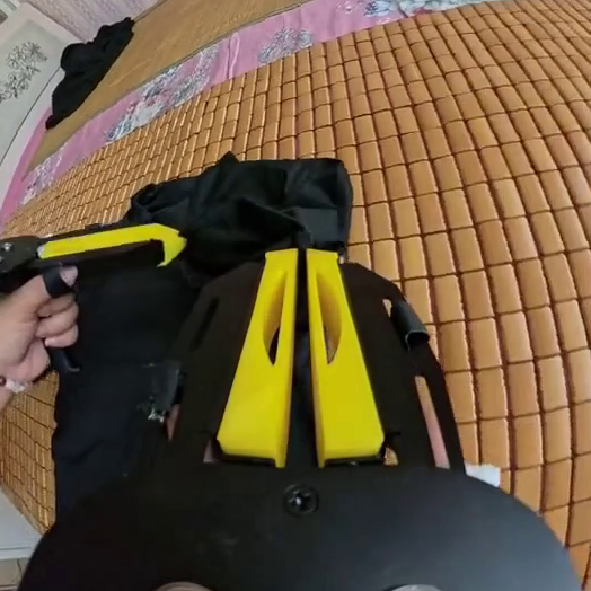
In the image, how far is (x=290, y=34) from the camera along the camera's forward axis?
16.03 inches

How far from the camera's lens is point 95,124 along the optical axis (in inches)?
25.93

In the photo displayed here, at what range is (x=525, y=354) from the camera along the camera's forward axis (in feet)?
0.605

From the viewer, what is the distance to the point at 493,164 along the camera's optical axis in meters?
0.223

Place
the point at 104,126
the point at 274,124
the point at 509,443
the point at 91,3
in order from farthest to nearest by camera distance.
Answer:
the point at 91,3
the point at 104,126
the point at 274,124
the point at 509,443

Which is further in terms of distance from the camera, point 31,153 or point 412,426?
point 31,153

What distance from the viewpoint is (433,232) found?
0.235 metres

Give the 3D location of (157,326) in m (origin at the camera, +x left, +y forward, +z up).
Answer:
(0.153, 0.337, -0.037)

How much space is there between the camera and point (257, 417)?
6.7 centimetres

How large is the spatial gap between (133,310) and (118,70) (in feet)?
2.947

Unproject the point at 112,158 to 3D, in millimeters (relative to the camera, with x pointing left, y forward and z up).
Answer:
(363, 527, 257)

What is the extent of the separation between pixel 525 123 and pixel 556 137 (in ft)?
0.106

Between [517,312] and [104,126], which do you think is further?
[104,126]

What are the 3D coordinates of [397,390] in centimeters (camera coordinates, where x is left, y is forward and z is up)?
(-2.3, 7.1, -2.3)

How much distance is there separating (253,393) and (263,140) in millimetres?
347

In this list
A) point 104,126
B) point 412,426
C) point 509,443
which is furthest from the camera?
point 104,126

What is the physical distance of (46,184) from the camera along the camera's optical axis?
0.697 meters

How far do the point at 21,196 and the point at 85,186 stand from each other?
1.865 feet

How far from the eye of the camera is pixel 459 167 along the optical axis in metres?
0.237

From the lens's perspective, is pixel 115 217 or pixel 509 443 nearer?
pixel 509 443

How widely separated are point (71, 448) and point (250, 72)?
59.9 centimetres

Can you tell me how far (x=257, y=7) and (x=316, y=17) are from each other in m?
0.214

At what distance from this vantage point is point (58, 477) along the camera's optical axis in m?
0.353
